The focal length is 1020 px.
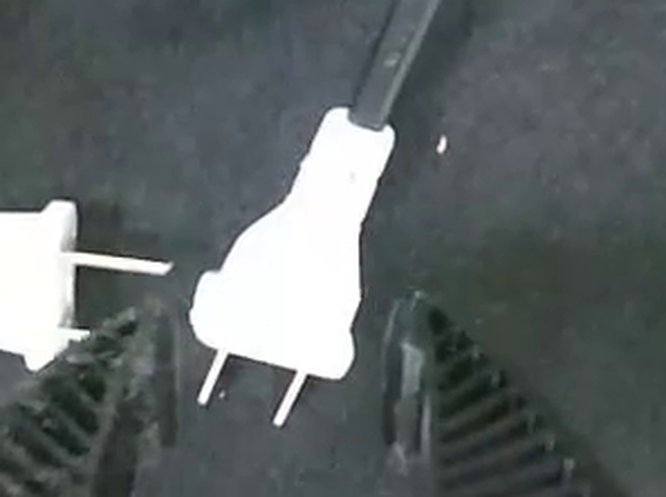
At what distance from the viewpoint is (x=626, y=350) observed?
16.6 centimetres

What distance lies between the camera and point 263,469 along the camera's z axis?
172 mm

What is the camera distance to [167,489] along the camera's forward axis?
0.567ft

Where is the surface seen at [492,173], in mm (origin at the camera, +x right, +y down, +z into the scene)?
(23, -11, 152)

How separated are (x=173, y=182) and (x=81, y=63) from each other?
0.072 feet

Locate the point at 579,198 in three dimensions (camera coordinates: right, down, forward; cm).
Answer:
(3.6, -0.8, 15.4)

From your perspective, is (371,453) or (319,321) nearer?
(319,321)

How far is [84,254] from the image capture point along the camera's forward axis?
15.2cm

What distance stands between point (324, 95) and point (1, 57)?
1.82 inches

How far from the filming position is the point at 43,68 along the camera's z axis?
141mm

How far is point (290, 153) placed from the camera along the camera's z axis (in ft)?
0.488

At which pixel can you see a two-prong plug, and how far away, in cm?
(290,272), 14.2 cm

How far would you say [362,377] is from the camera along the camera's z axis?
0.543ft

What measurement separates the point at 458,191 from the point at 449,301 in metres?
0.018

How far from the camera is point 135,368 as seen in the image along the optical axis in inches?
4.54

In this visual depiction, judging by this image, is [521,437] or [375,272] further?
[375,272]

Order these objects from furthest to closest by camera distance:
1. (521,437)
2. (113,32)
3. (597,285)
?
(597,285)
(113,32)
(521,437)
